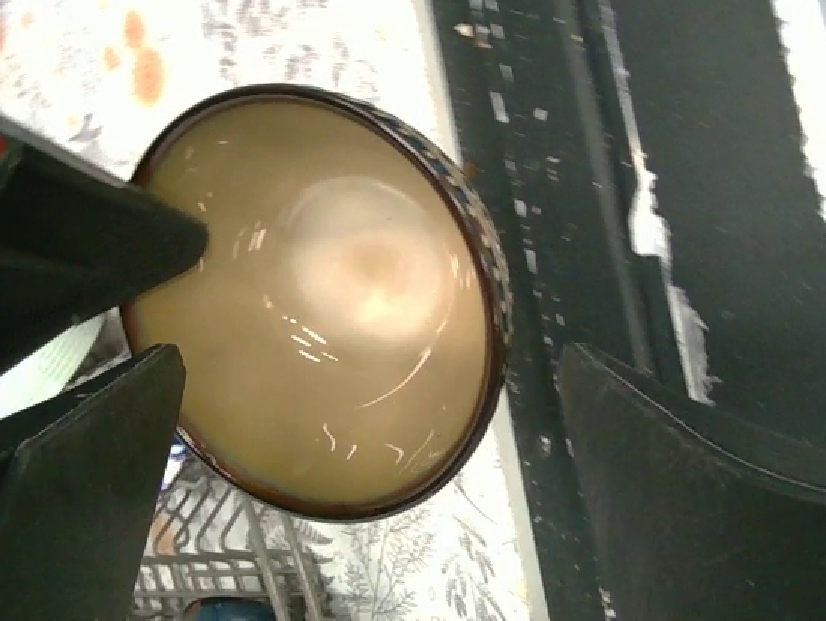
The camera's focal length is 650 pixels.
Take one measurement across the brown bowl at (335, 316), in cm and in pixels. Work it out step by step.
True size: about 11.1 cm
Edge pixels: (298, 512), (336, 93)
Apparent size = sqrt((336 - 298)^2 + (512 - 93)^2) = 421 px
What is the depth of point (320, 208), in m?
0.186
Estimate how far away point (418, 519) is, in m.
0.365
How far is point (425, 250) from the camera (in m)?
0.171
